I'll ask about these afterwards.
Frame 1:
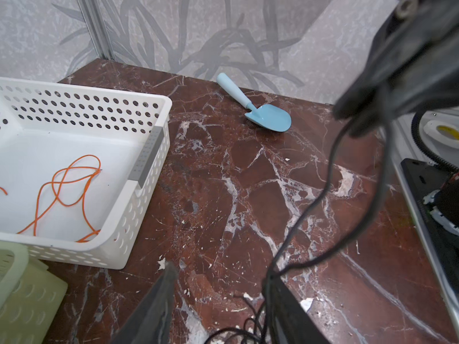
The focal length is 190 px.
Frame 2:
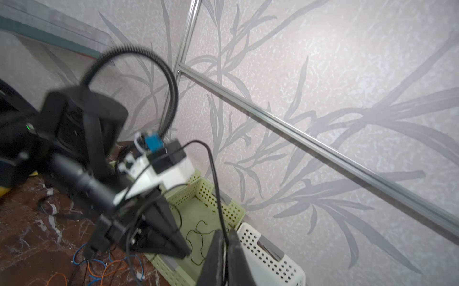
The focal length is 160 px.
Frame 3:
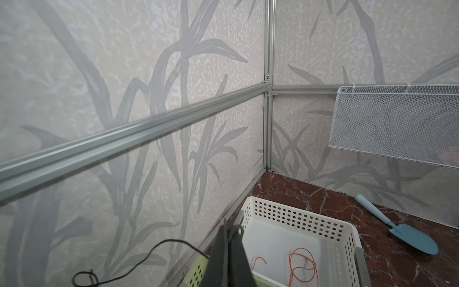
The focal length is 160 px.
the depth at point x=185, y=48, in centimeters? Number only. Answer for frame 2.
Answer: 78.7
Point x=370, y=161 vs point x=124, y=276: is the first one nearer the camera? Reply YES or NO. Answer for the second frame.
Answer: NO.
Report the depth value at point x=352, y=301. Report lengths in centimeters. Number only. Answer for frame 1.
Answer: 21.5
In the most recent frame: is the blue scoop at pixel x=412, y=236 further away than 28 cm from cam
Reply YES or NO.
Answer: YES.
